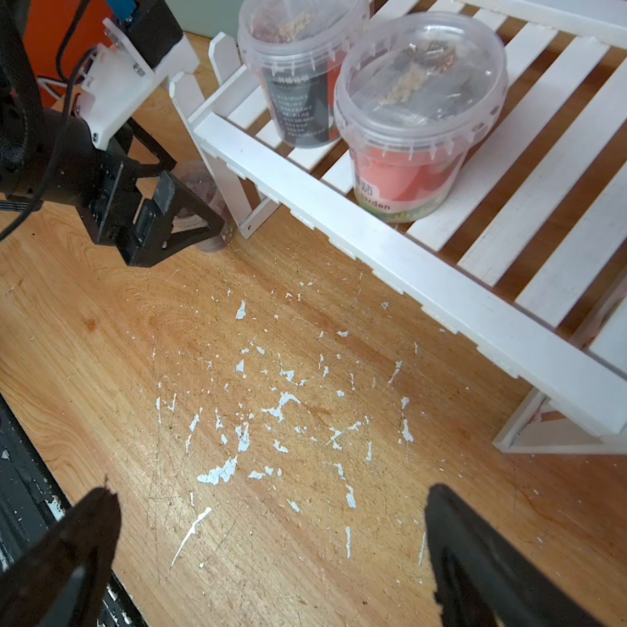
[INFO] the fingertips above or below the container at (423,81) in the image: below
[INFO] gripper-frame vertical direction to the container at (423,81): up
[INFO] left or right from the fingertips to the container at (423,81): right
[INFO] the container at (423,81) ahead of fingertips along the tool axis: 0.115 m
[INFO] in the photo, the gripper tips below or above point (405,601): above
